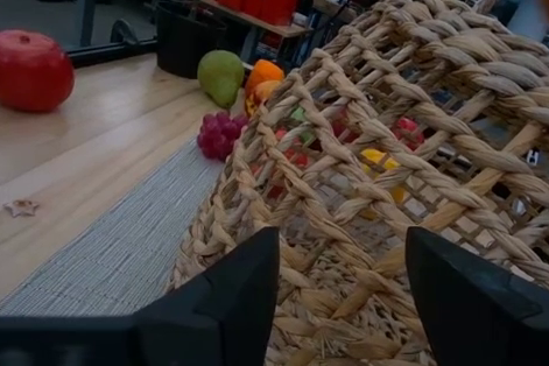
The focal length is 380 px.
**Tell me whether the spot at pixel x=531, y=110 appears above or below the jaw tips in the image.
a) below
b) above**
b)

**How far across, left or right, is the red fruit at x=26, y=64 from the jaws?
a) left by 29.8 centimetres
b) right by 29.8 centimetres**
a)

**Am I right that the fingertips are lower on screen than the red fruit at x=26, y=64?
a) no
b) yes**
b)

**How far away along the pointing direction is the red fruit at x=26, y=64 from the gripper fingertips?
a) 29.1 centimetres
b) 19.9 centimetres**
a)

